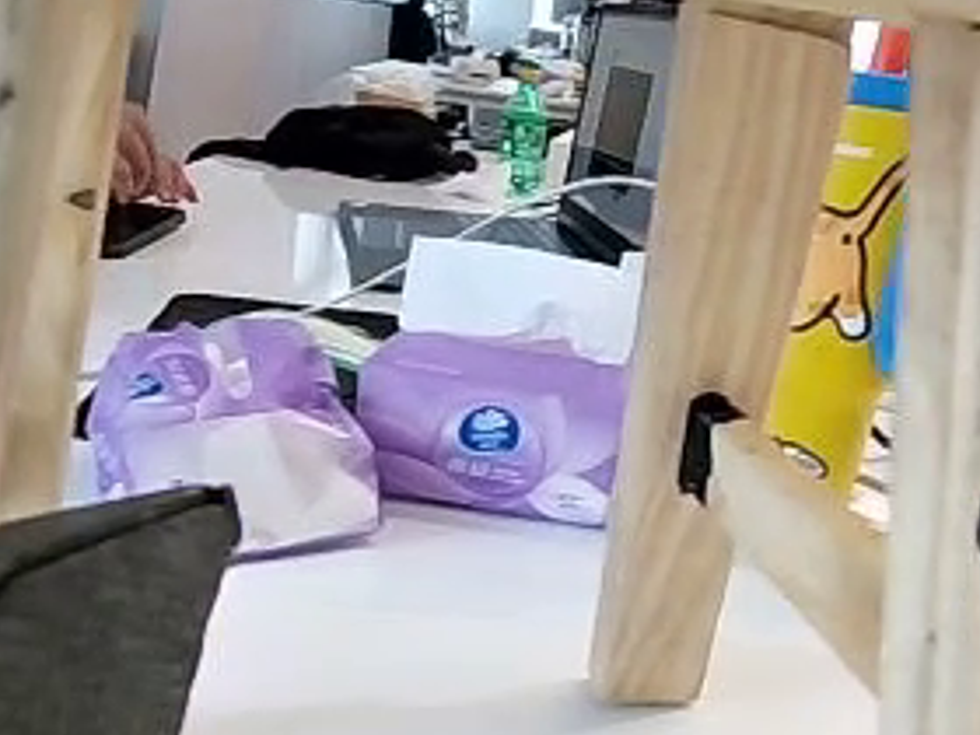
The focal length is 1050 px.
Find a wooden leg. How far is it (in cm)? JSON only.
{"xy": [757, 99], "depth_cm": 24.1}
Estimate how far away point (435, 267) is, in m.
0.498
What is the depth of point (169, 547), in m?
0.086
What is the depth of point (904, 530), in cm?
13.3
